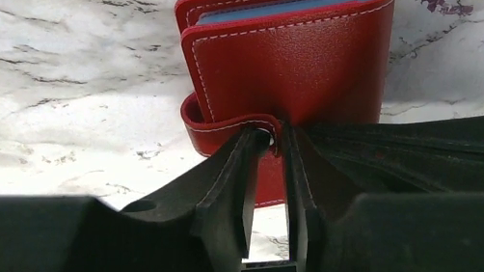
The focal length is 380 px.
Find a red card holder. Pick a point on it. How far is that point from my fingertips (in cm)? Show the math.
Where the fingertips would meet: at (270, 132), depth ≈ 14.9 cm
Red card holder: at (309, 66), depth ≈ 13.1 cm
Ahead = object depth − fingertip depth = 13.1 − 14.9 = -1.8 cm
Right of the fingertips ≈ 1.4 cm
Down from the fingertips ≈ -2.5 cm
Distance = √(ahead² + right² + down²) = √((-1.8)² + 1.4² + (-2.5)²) = 3.4 cm
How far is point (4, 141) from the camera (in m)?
0.155
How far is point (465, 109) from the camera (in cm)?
19.8
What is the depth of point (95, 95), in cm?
14.9
